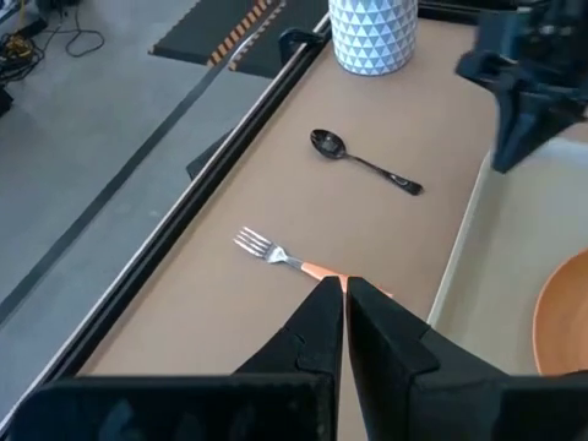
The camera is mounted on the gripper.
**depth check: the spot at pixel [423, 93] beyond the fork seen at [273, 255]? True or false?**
true

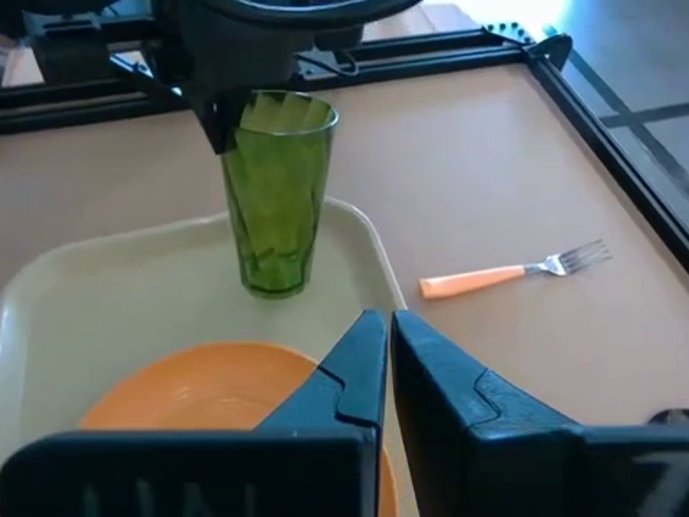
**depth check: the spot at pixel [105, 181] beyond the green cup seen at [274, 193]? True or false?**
true

